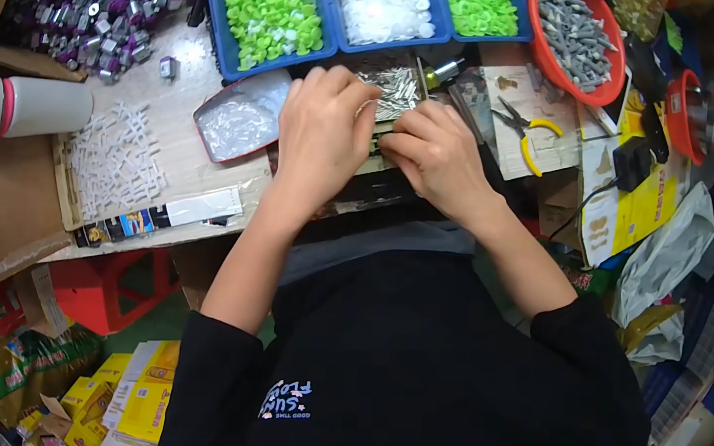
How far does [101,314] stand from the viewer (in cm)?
61.4

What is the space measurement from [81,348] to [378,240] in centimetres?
166.4

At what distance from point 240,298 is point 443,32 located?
0.339 meters

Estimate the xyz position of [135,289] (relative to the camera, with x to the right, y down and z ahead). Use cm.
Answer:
(-65.6, 21.6, 72.4)

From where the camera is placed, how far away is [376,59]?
0.299 metres

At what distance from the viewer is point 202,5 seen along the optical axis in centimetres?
24.5

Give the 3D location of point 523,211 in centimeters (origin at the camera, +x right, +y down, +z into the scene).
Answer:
(66.9, -3.4, 110.0)

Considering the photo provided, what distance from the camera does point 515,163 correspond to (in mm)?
360

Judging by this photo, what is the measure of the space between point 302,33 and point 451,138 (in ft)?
0.615

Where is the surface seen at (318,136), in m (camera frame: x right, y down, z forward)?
(-0.029, -0.065, 0.222)

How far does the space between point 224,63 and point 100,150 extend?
0.228 m

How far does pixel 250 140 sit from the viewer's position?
0.321 meters

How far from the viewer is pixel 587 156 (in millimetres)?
361

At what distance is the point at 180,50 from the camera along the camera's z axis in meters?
0.282

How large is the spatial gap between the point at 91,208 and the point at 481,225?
50.2 centimetres

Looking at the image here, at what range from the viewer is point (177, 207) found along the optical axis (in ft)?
1.090

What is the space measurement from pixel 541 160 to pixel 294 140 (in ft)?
1.129

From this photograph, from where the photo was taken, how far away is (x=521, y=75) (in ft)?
1.087
